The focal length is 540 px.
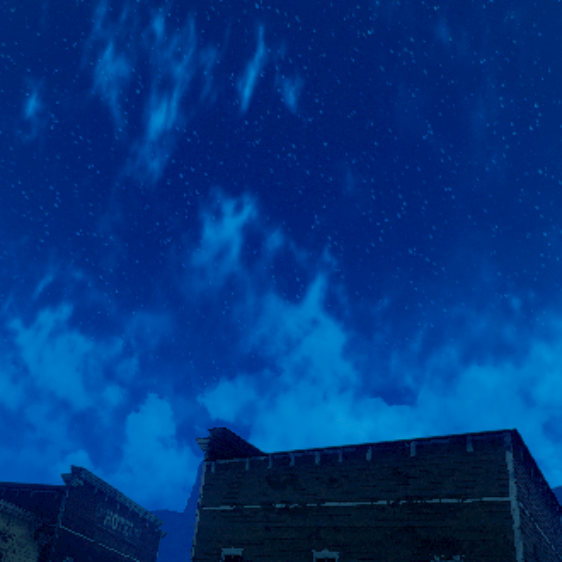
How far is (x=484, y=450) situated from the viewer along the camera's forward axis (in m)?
17.8

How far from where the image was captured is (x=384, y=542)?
1742cm

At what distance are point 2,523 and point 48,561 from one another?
534cm

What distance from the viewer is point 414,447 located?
18.8 meters

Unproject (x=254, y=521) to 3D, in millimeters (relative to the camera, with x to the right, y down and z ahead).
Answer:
(-1009, 9572, 20052)

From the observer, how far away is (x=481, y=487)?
56.3 ft

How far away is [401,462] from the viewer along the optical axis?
61.8 feet

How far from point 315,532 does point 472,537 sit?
5197 mm

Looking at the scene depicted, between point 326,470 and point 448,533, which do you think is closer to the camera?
point 448,533

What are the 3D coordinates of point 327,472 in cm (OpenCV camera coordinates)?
(172, 734, 1988)

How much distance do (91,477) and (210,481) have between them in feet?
48.3

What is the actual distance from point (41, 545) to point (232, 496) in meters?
15.6

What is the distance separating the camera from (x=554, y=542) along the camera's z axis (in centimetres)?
2172

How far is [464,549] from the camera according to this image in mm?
16287

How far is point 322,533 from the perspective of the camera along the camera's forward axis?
18.5 metres

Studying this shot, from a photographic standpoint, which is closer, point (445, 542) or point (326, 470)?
point (445, 542)

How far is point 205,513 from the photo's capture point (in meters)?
21.4

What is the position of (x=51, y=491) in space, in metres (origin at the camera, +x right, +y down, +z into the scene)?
(-14.18, 13.17, 30.32)

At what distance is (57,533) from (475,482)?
24.0 meters

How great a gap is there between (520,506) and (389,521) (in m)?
3.89
